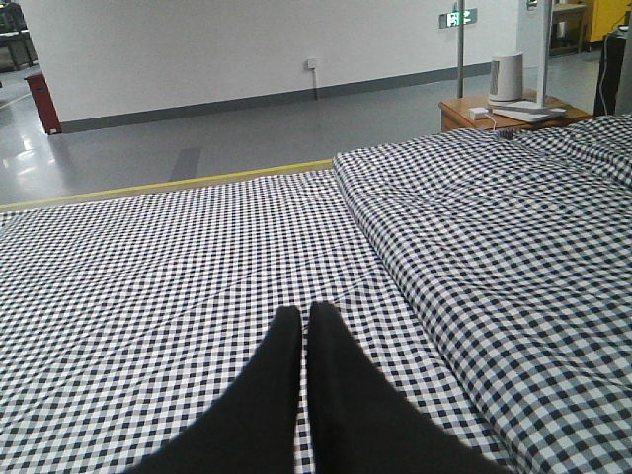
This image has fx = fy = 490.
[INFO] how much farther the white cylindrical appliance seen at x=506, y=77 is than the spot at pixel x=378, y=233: 0.9 m
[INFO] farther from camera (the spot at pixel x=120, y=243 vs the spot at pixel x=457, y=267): The spot at pixel x=120, y=243
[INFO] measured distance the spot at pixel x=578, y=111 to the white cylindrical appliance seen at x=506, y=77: 0.3 m
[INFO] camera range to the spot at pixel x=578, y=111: 1.8 m
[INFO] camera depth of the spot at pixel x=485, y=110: 1.8 m
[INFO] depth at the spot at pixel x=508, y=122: 1.7 m
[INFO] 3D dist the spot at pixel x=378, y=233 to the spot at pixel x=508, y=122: 1.0 m
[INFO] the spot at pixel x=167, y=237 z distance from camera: 1.2 m
